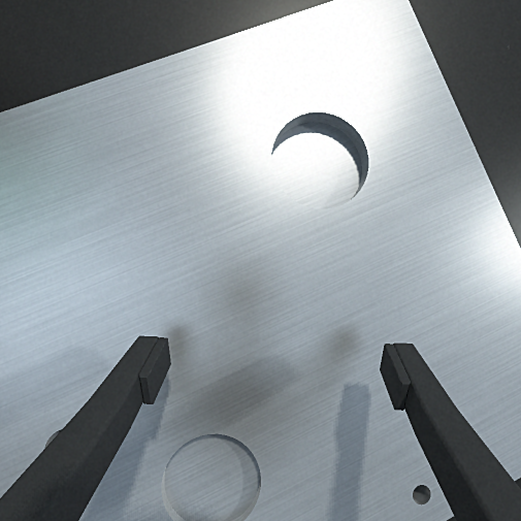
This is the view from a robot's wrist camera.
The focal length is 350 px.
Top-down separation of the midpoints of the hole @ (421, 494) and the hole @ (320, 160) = 11.7 centimetres
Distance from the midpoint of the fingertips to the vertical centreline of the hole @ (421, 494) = 7.1 centimetres
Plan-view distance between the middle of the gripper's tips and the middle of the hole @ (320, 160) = 6.4 centimetres
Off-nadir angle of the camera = 6 degrees
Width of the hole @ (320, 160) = 3.4 centimetres
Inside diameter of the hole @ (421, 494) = 0.6 centimetres
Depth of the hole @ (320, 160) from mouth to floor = 0.7 centimetres
